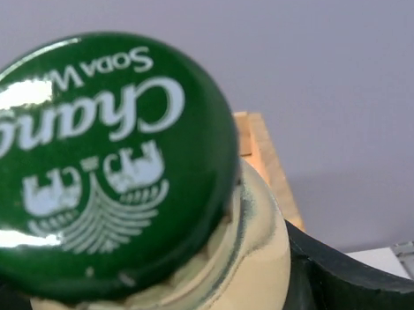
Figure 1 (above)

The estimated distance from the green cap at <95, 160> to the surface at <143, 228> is 1.5 centimeters.
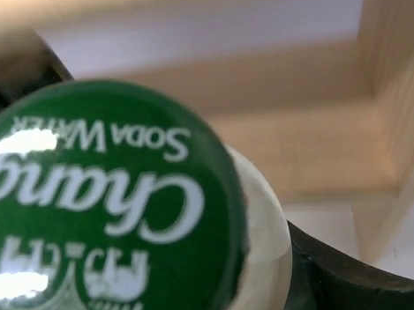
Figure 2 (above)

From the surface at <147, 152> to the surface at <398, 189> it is 28.6 centimeters.
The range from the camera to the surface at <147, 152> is 6.1 centimeters.
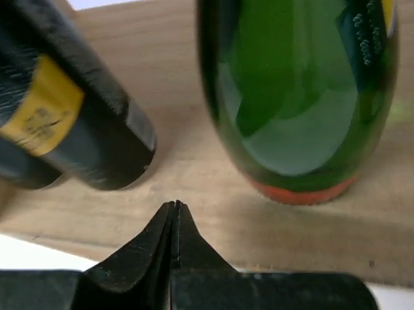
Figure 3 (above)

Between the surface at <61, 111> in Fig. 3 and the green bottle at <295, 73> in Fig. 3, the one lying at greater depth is the surface at <61, 111> in Fig. 3.
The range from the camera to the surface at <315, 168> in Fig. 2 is 32.8 centimeters.
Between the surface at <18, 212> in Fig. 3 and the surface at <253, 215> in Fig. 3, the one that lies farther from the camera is the surface at <18, 212> in Fig. 3.
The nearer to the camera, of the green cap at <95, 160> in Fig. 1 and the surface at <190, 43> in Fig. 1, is the green cap at <95, 160> in Fig. 1.
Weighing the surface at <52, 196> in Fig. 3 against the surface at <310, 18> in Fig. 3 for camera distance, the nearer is the surface at <310, 18> in Fig. 3.
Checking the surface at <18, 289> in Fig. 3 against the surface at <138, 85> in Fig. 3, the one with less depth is the surface at <18, 289> in Fig. 3.
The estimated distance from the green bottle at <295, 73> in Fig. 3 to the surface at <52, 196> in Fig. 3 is 18.1 centimeters.
